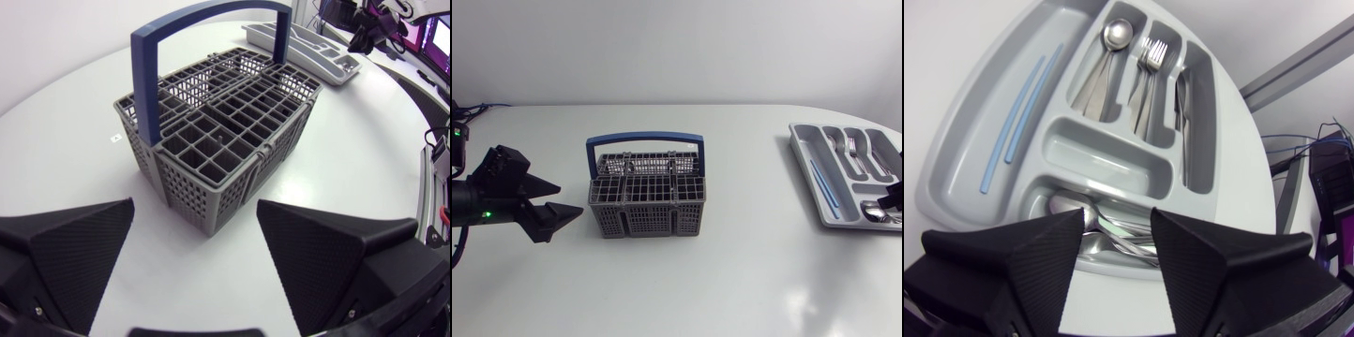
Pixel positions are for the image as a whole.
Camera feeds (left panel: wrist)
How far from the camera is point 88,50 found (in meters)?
0.47

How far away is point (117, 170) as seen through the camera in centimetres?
28.2

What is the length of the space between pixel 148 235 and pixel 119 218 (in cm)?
16.1

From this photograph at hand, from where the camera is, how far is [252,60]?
0.899 ft

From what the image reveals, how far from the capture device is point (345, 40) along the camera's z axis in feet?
2.97

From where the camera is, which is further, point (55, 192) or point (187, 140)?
point (55, 192)

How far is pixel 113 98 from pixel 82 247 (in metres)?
0.41

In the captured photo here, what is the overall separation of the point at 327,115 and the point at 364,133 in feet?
0.31

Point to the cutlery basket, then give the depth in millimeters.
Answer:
[223,140], 180 millimeters

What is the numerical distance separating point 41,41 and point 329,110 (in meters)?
0.75

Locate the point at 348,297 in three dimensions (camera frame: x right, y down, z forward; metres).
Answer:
(0.040, 0.040, 0.048)

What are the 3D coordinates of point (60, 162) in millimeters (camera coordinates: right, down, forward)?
(-272, -5, 277)

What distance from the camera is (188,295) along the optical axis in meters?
0.20

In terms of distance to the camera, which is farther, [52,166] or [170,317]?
[52,166]

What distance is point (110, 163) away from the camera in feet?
0.95

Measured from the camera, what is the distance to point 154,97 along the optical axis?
132mm

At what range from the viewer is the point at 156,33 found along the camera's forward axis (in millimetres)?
101

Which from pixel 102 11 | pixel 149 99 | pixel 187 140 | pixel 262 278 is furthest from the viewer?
pixel 102 11
